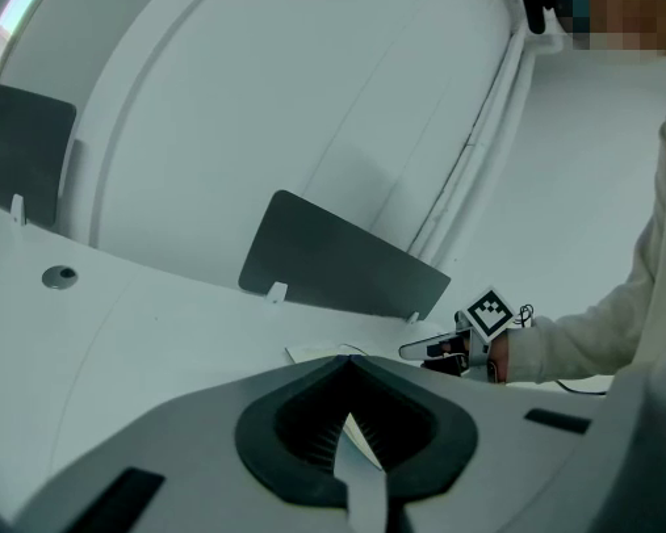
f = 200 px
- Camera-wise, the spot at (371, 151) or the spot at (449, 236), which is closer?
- the spot at (371, 151)
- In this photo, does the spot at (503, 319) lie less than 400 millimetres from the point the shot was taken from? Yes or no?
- yes
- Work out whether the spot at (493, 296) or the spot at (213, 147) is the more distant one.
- the spot at (213, 147)
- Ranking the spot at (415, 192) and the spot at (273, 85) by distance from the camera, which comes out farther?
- the spot at (415, 192)
